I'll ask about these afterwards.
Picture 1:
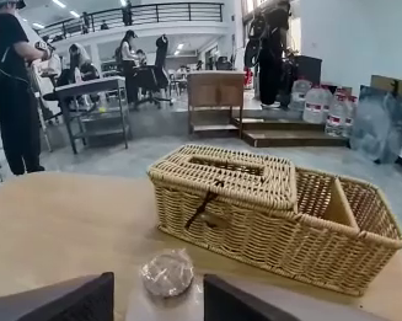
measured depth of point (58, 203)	323 millimetres
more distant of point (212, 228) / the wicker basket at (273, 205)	Point (212, 228)
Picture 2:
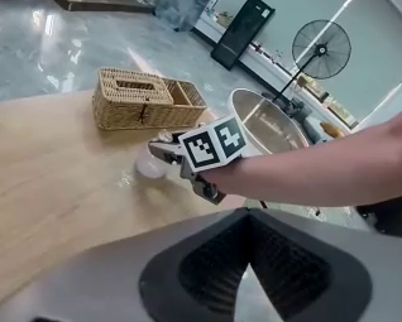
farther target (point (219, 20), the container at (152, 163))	Point (219, 20)
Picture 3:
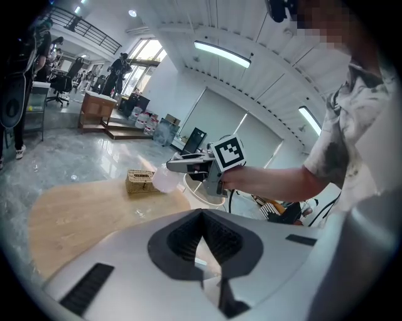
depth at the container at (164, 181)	250 millimetres
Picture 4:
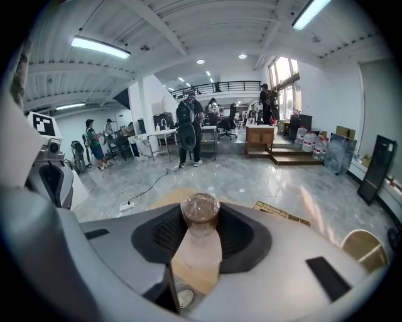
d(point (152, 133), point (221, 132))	2364 millimetres
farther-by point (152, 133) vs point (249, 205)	1459 millimetres
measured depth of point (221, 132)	3492 millimetres
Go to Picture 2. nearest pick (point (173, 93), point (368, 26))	Point (173, 93)
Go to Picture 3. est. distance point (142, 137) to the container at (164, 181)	2997 millimetres
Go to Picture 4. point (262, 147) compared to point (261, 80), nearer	Point (262, 147)
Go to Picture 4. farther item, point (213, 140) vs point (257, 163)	Point (213, 140)
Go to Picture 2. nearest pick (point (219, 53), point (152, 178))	Point (152, 178)
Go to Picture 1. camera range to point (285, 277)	216 millimetres
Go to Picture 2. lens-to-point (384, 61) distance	1998 millimetres
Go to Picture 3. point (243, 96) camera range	2819 millimetres
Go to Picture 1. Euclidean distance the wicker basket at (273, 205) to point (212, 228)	85 millimetres
